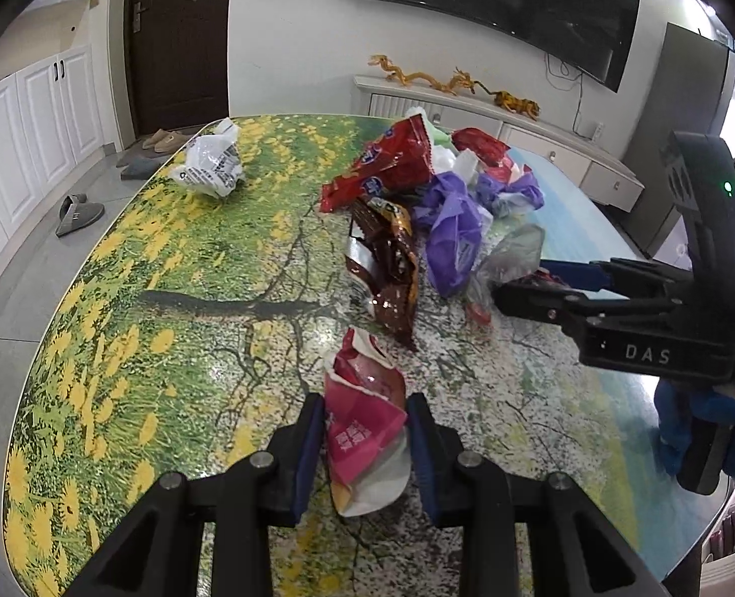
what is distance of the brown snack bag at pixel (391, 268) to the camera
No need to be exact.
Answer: Its depth is about 16 cm.
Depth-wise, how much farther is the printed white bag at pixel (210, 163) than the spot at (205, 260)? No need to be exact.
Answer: It's 3 cm deeper.
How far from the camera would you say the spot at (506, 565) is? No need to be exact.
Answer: 4 cm.
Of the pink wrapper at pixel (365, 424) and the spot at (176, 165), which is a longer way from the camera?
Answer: The spot at (176, 165) is deeper.
